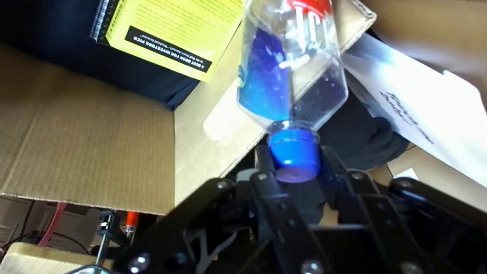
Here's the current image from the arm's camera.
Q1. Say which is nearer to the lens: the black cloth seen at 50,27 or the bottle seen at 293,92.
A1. bottle

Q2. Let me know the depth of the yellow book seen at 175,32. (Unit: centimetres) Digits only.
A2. 37.2

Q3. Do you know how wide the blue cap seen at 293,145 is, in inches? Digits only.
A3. 1.0

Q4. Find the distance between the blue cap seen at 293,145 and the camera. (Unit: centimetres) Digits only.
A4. 15.3

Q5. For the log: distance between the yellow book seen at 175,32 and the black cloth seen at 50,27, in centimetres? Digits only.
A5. 15.8

